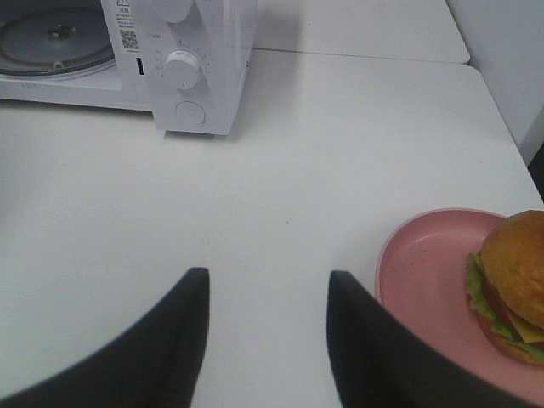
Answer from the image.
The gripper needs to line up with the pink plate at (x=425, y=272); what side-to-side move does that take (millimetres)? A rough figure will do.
Right by 139 mm
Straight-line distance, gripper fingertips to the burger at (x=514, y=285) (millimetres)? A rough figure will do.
About 247 mm
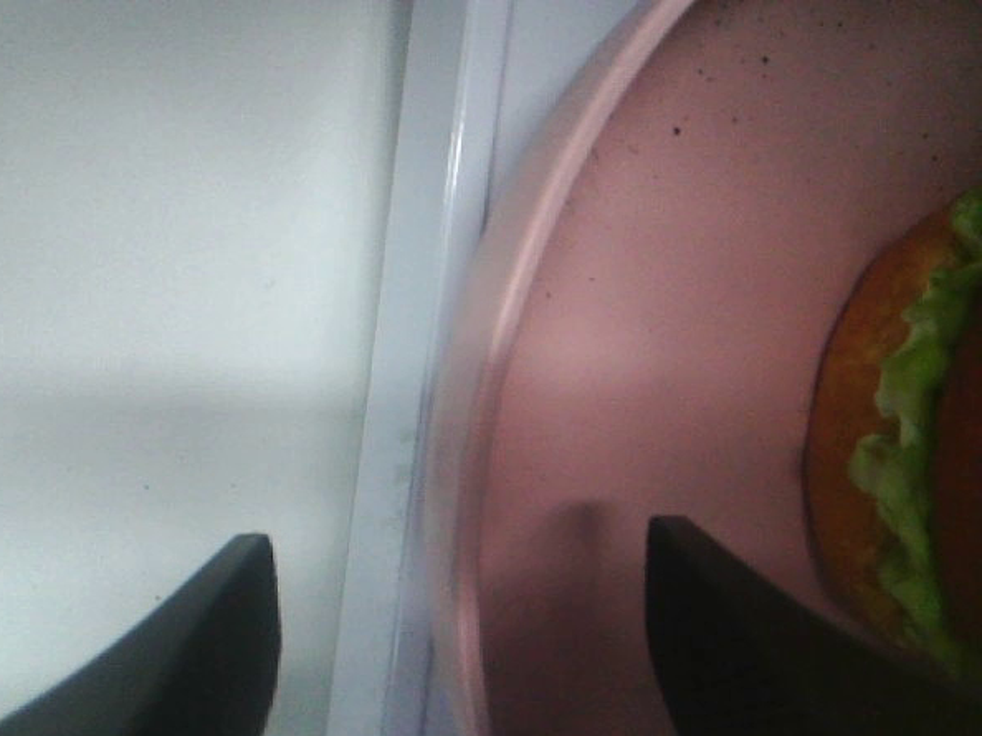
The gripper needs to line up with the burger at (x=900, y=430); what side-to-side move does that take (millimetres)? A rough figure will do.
Right by 72 mm
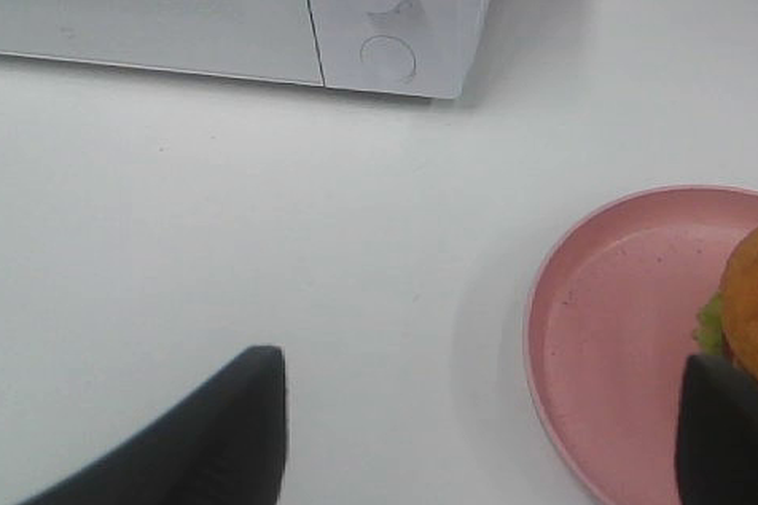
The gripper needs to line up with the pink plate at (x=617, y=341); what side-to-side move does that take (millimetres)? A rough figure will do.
Right by 65 mm
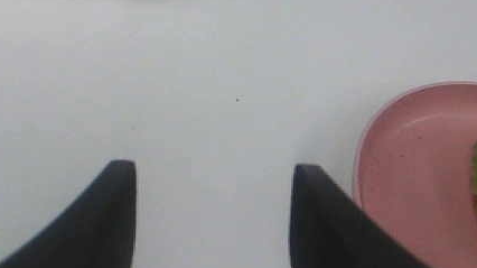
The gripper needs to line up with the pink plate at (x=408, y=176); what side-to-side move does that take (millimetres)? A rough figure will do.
Right by 129 mm
